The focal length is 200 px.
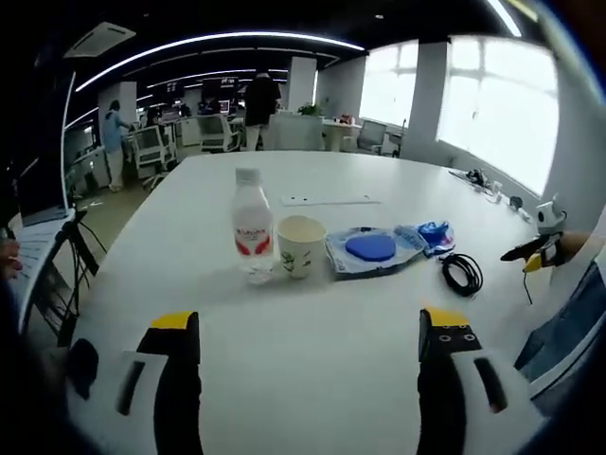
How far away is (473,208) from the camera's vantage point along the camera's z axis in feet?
2.22

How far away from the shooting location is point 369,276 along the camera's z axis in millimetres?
328

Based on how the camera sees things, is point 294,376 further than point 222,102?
No

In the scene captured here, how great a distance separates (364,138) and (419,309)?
305.7 centimetres

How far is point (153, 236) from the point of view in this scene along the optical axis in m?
0.35

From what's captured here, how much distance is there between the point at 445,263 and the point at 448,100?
2892 millimetres

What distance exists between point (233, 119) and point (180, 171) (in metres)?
2.64

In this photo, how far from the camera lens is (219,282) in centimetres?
28.8

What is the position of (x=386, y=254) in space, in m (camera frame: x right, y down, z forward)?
(0.145, 0.055, 0.355)

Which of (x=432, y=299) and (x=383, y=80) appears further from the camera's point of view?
(x=383, y=80)

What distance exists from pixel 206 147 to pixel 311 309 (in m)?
2.85

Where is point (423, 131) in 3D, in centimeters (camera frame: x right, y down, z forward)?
(171.2, -141.0, 240.8)

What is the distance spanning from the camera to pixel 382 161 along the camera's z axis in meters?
1.04

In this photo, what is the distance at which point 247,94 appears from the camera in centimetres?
209.5

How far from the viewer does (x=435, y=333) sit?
6.2 centimetres

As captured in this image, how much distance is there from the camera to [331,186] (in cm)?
64.3

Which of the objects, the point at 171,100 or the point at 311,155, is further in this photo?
the point at 171,100

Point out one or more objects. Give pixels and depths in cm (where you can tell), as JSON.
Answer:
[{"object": "table", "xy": [312, 379], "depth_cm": 18.0}, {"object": "thin white sheet", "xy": [329, 200], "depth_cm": 55.5}, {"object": "blue disc", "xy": [370, 247], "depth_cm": 36.9}, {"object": "clear water bottle", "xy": [250, 224]}, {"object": "coiled black cable", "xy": [461, 275]}, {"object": "paper cup", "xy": [301, 246], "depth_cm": 27.0}]
